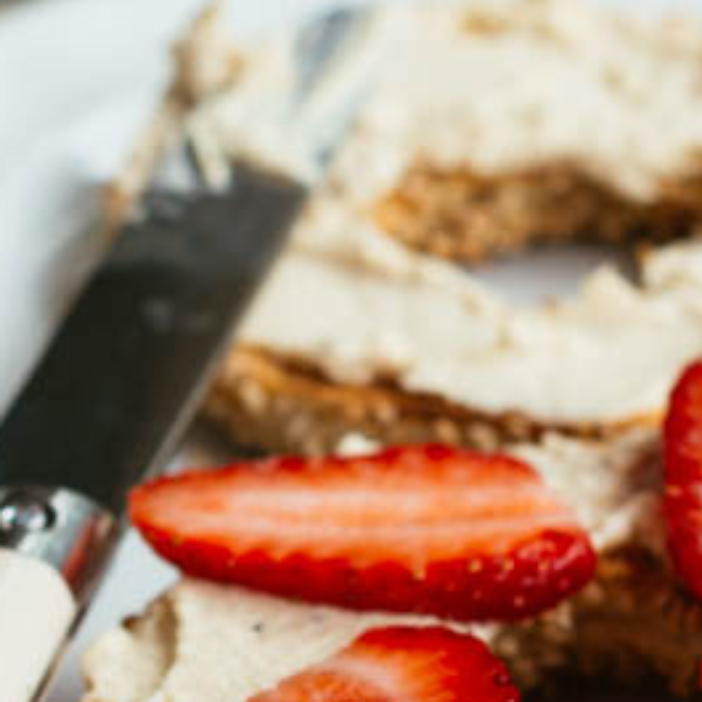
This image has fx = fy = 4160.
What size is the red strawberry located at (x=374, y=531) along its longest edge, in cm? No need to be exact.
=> 5 centimeters.
